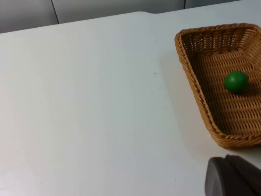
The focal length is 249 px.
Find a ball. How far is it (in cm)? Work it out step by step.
Position in the image: (236, 81)
Endpoints: (236, 71), (236, 93)
Size in pixels = 93 - 71 = 22 px
Real size ≈ 4.3 cm
Distance from the camera = focal length · real size / size in pixels = 249 · 4.3 / 22 = 48.7 cm
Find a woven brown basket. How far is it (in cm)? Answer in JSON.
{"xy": [192, 77], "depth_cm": 47.5}
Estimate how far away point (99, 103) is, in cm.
52.1
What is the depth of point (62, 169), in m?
0.43
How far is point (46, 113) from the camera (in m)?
0.51
